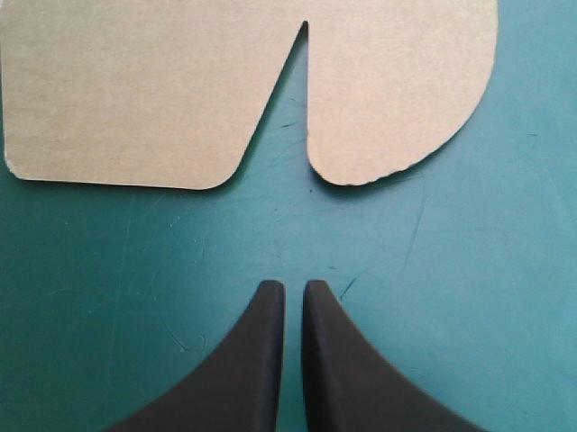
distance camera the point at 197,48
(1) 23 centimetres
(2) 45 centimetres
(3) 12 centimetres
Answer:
(1)
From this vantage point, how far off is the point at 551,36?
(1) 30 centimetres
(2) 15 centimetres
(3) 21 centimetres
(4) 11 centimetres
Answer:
(3)
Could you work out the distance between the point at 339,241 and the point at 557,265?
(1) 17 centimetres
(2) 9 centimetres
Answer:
(2)
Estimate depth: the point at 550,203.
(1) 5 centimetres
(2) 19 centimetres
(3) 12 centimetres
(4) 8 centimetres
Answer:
(2)
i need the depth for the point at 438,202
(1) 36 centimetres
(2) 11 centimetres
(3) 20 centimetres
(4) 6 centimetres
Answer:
(3)
